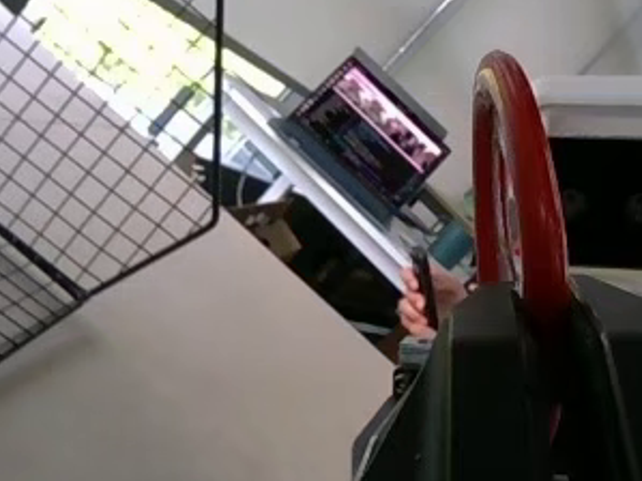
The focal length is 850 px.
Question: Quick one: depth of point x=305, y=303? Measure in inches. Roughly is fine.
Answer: Somewhere near 26 in.

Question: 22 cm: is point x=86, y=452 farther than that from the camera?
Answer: Yes.

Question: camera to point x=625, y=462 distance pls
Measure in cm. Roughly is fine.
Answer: Estimated at 6 cm.

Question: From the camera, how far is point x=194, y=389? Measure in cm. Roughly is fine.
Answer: The depth is 41 cm.

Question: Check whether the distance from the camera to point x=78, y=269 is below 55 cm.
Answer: Yes.

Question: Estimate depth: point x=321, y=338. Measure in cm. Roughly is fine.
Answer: Point x=321, y=338 sits about 62 cm away.

